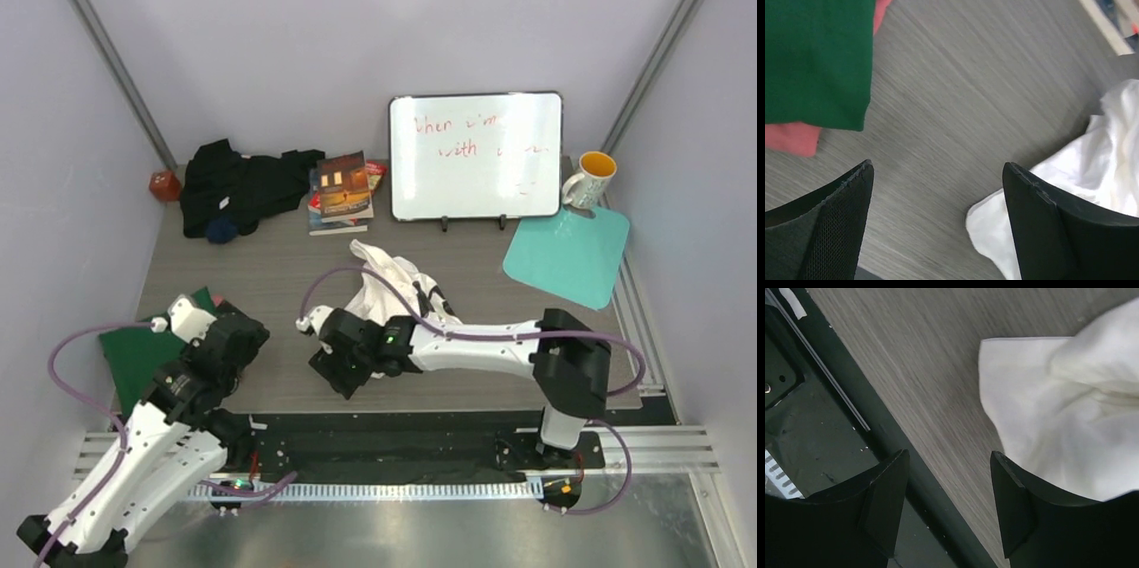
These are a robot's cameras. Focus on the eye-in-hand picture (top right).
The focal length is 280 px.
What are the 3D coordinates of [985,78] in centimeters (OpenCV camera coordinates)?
(4.0, -7.2, 32.7)

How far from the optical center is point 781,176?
0.765 feet

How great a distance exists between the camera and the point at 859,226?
124 mm

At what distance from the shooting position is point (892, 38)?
0.271 metres

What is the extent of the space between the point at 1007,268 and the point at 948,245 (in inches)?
3.54

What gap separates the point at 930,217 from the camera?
0.996 feet

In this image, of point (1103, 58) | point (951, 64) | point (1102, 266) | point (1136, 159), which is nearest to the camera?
point (1102, 266)

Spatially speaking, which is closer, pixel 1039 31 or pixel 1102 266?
pixel 1102 266

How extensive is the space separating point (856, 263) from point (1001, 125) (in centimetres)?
25.3

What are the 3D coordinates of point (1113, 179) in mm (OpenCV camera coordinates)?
(209, 52, 361)

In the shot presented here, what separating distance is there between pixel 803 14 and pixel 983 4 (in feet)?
0.705

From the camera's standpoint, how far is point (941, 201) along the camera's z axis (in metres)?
0.309

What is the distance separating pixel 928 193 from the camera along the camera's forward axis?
30.1 cm

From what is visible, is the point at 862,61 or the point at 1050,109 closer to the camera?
the point at 862,61

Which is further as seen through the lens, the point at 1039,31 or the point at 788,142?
the point at 1039,31

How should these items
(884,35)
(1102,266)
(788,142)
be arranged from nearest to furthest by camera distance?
(1102,266), (788,142), (884,35)

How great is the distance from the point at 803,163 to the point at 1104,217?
0.782 ft

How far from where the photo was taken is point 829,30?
173mm

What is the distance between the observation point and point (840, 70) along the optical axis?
17.6cm

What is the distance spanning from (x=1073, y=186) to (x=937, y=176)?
16.0cm

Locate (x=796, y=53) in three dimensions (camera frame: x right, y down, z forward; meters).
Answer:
(-0.094, -0.052, 0.163)

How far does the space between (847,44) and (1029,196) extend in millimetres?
147

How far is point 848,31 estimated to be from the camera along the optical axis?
0.179m
